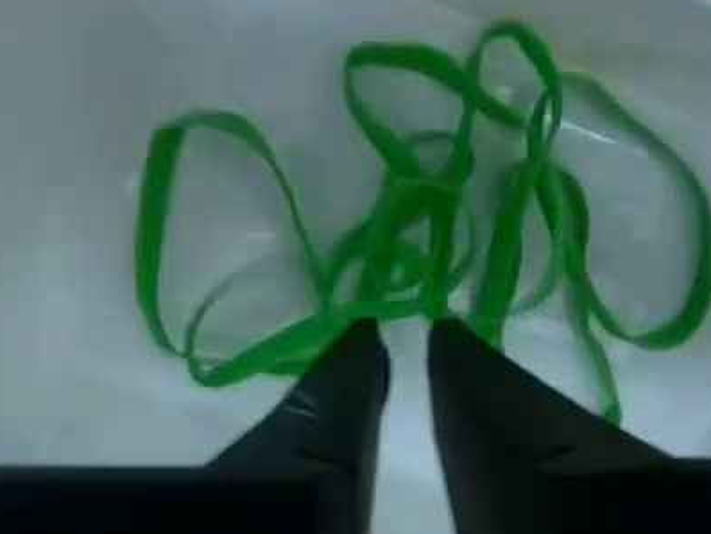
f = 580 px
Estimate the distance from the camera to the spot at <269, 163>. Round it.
It's roughly 14 centimeters from the lens.
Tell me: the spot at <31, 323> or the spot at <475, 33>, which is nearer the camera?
The nearer one is the spot at <475, 33>.
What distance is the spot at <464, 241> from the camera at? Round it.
14 centimeters.
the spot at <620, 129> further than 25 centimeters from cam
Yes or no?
no
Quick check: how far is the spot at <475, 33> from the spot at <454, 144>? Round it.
3 centimeters or so.
